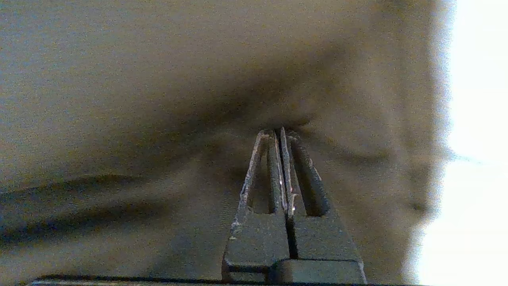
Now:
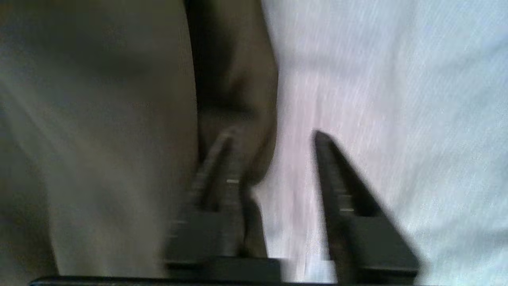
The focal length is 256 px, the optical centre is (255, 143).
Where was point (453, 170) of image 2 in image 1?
out of view
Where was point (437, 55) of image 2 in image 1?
out of view
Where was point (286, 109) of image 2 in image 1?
[431, 196]
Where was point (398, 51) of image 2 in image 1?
out of view
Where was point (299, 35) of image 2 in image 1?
[457, 126]
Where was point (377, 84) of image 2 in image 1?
out of view
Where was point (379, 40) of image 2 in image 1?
out of view
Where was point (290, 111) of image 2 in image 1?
[434, 198]
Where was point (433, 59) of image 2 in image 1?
out of view
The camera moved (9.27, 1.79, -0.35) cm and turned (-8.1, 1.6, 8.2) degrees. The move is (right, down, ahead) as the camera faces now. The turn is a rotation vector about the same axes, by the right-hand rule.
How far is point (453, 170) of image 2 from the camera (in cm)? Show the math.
Same point in image 1: out of view, so can't triangulate
Depth by eye ≈ 18.5 cm
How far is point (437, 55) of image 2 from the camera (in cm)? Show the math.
Same point in image 1: out of view, so can't triangulate
Depth by eye ≈ 16.6 cm
